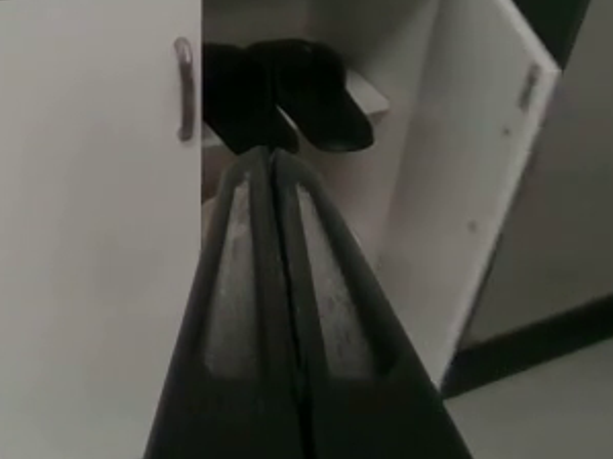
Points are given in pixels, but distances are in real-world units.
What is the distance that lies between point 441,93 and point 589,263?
61.5 centimetres

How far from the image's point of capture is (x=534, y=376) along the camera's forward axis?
1355mm

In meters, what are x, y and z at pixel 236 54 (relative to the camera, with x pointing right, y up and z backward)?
(-0.077, 0.191, -0.717)

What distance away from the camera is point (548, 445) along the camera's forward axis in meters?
1.26

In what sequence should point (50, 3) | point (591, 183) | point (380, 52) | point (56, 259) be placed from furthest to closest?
1. point (591, 183)
2. point (380, 52)
3. point (56, 259)
4. point (50, 3)

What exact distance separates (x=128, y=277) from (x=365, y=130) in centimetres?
27.6

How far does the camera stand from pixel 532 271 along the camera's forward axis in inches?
43.84

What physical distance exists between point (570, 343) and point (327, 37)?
87.3 centimetres

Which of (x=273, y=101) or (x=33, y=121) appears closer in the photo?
(x=33, y=121)

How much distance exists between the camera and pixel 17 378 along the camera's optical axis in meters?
0.66

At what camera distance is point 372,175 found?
828 mm

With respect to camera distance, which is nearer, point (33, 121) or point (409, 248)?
point (33, 121)

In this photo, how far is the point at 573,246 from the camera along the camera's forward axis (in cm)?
111.7

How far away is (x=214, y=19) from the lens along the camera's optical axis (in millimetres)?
787

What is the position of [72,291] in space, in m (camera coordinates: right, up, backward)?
(-0.227, -0.061, -0.627)

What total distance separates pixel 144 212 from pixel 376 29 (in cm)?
33.4

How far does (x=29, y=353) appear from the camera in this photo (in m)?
0.65

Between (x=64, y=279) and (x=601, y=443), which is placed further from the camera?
(x=601, y=443)

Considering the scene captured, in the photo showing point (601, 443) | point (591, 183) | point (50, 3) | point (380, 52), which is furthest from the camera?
point (601, 443)

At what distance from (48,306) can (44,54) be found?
25.9cm

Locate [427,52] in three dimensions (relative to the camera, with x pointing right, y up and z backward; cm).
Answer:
(12.3, 18.4, -70.3)

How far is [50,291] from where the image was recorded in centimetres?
61.3

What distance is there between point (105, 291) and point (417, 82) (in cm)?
39.5
